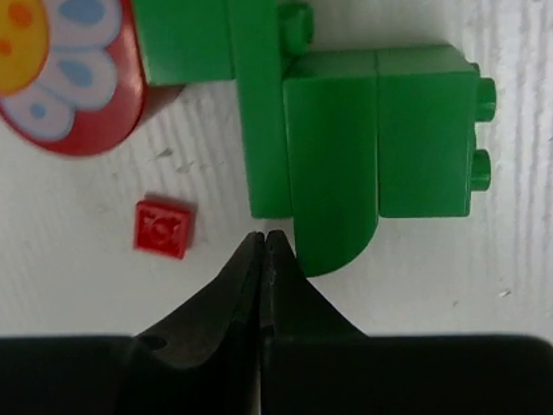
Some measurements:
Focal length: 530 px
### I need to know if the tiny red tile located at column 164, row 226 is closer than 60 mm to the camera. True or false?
false

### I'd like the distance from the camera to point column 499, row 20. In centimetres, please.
12.1 cm

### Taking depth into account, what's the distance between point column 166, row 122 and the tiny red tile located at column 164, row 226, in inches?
1.2 in

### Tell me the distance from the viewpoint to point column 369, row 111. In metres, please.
0.105 m

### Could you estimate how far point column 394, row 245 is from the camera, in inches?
6.0 in

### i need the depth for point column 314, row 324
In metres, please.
0.083 m

